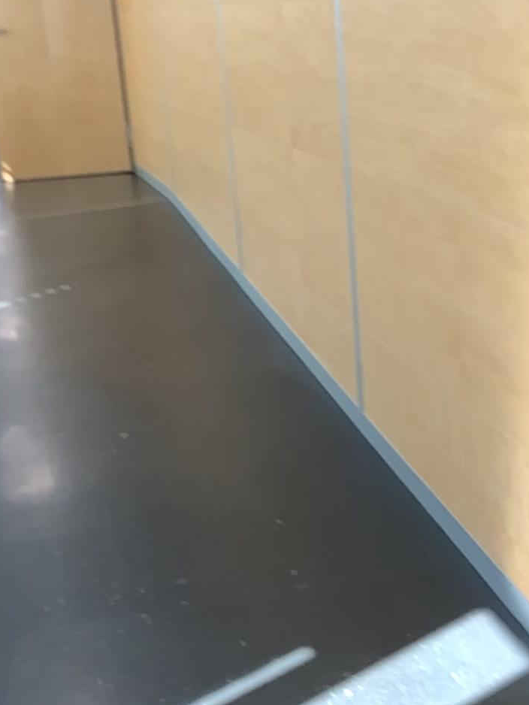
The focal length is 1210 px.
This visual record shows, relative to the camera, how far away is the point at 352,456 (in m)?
3.75

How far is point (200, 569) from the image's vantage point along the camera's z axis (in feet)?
10.4

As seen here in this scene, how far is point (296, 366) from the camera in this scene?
14.7ft

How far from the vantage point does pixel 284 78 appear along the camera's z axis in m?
4.14

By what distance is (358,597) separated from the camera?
3003 millimetres

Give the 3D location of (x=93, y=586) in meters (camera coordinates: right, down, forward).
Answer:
(-0.44, 0.61, 3.11)

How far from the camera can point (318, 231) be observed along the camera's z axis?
156 inches

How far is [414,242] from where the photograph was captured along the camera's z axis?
3.17 m

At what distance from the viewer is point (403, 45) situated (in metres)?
3.06

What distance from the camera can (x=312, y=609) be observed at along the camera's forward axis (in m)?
2.97

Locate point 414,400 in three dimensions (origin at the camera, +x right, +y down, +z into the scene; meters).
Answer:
(0.41, 0.13, 3.35)

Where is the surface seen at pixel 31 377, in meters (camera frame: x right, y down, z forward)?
(-0.88, 0.10, 4.52)
